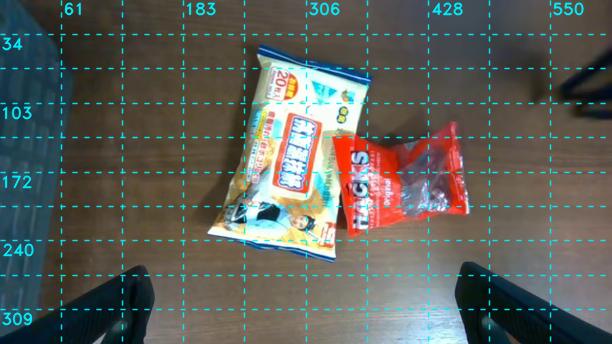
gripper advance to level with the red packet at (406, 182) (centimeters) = 23
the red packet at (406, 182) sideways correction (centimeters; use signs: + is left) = -11
